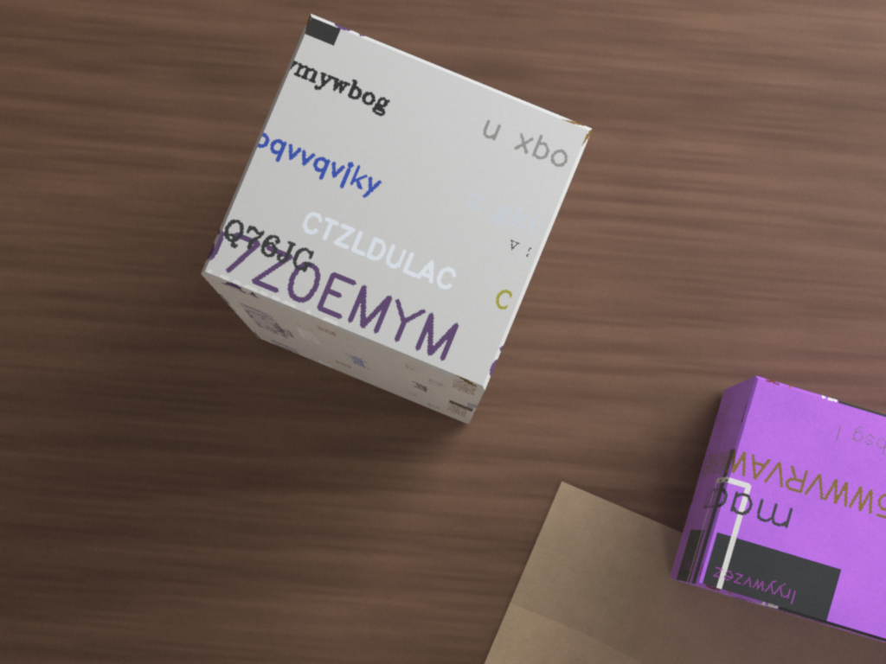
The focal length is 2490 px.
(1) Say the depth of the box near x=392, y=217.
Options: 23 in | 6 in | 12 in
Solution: 23 in
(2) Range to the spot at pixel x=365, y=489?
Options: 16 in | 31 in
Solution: 31 in
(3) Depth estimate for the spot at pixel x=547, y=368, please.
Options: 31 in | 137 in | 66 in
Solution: 31 in
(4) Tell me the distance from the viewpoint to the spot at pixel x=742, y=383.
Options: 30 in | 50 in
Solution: 30 in
